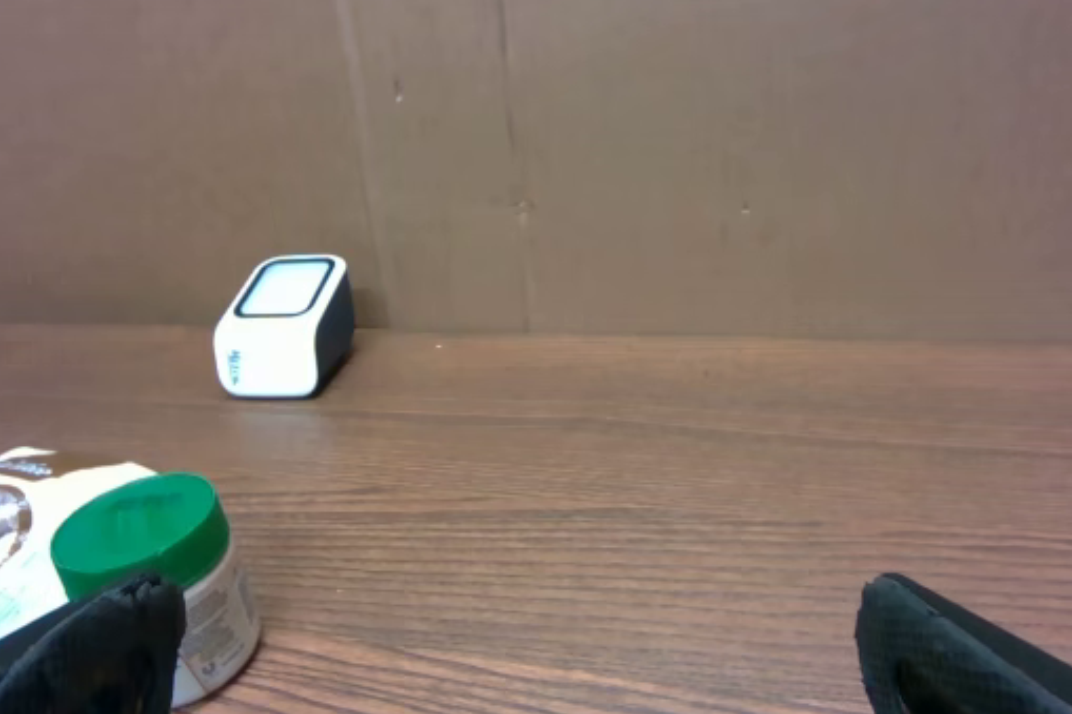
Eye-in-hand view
Query: In screen terms, is the white barcode scanner at (283, 329) up or down from the green-lidded jar at (152, 527)?
Result: Up.
Query: If the gripper picked up the white barcode scanner at (283, 329), would it bring it closer to the camera or farther from the camera to place it at the green-lidded jar at (152, 527)?
Result: Closer.
Query: Hey, can you tell me if the white barcode scanner at (283, 329) is wider than 50 millimetres?
Result: Yep.
